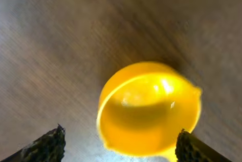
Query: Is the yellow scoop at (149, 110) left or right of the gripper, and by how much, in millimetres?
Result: right 21 mm
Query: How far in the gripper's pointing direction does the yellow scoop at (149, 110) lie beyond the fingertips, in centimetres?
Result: around 4 cm
